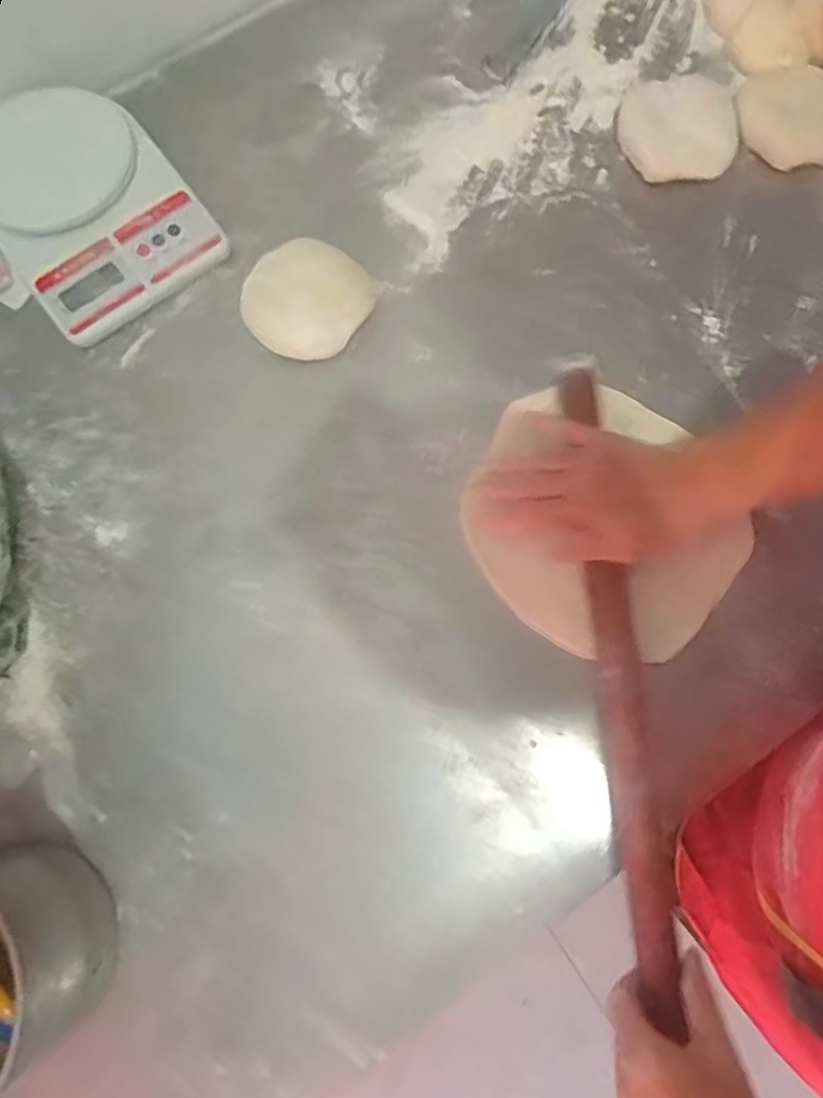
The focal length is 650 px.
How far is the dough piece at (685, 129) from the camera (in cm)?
56.0
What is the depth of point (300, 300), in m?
0.505
